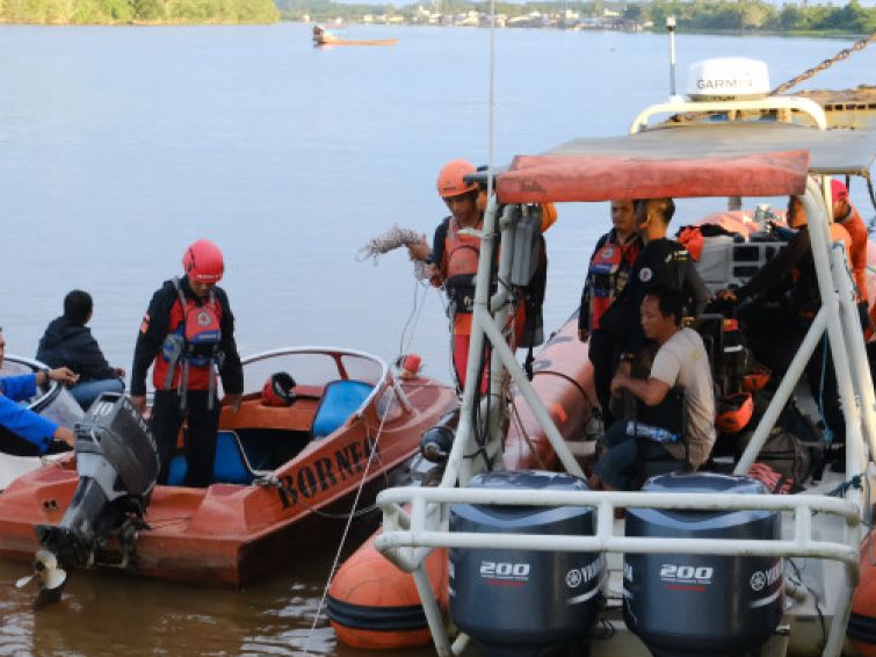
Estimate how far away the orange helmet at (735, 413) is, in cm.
777.7
